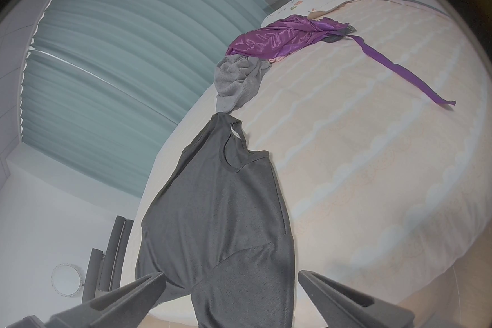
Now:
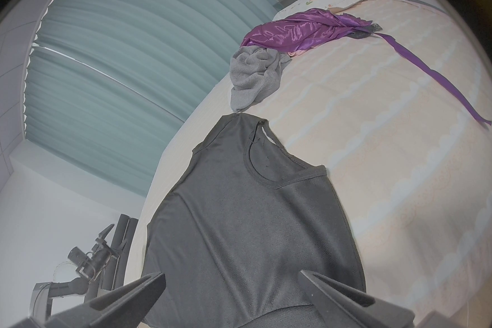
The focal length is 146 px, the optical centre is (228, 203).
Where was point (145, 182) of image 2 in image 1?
[140, 184]
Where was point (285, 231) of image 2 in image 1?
[248, 213]
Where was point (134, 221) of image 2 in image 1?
[129, 222]
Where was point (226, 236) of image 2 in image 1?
[206, 223]
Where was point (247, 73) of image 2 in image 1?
[229, 81]
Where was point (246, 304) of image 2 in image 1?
[219, 275]
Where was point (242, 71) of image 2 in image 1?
[224, 79]
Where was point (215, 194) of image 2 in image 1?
[200, 189]
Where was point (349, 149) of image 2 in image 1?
[302, 144]
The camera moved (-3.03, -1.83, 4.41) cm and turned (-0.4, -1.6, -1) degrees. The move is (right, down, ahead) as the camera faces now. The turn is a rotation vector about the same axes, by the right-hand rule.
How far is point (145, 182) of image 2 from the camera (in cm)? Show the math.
Match in image 1: (140, 184)
Lens distortion: too large to triangulate
Estimated depth ≈ 224.6 cm
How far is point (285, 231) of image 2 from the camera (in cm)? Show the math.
Match in image 1: (248, 213)
Lens distortion: small
Corrected for the turn = (248, 213) rotated by (0.4, 1.6, 1) degrees = (252, 212)
Disparity in x = 252 - 285 = -33 px
Pixels from centre = 252 - 228 = 24 px
Depth = (focal length * move right - pixels from centre * move ahead) / disparity = (146 * (-3.03) - 24 * 4.41) / (-33) = (-442.38 - 105.84) / (-33) = -548.22 / (-33) = 16.6 cm
